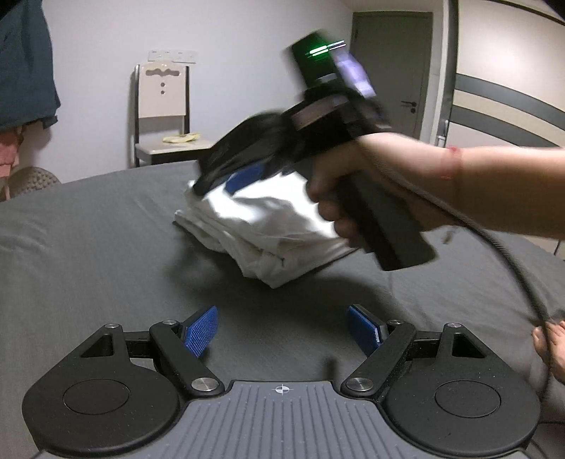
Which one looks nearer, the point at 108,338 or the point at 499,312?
the point at 108,338

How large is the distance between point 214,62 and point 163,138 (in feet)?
2.116

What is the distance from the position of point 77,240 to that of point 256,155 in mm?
235

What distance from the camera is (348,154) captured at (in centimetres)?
16.7

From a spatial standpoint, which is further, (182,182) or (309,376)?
(182,182)

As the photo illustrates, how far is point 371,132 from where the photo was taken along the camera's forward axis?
16.7cm

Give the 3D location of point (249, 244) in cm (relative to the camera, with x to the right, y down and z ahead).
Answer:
(-2.6, -0.3, 21.7)

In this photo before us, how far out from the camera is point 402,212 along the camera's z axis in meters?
0.164

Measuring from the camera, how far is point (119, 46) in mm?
972

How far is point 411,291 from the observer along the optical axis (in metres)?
0.239

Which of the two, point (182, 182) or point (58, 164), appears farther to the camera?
point (58, 164)

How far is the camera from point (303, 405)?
0.184ft

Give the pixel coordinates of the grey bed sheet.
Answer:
[88, 247]

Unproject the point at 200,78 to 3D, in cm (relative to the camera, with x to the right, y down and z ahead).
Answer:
(-51.9, -107.5, 141.0)

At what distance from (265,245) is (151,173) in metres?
0.398

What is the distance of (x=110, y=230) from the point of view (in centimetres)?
27.4

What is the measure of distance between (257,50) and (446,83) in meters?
1.547

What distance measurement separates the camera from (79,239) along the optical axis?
248 mm
